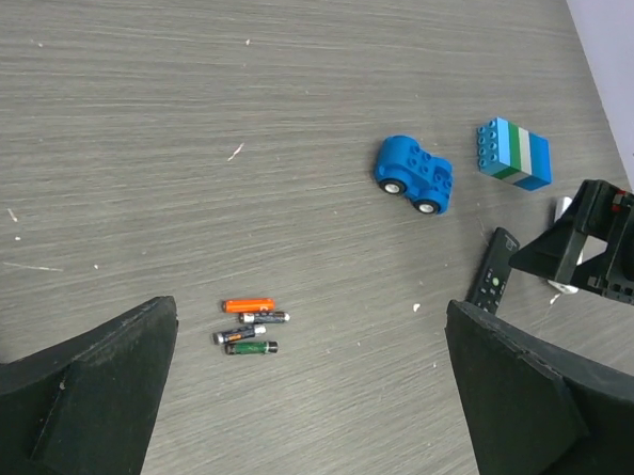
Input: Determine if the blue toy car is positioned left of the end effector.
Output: No.
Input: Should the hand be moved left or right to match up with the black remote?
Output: right
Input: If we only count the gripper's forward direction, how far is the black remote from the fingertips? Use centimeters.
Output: 21.8
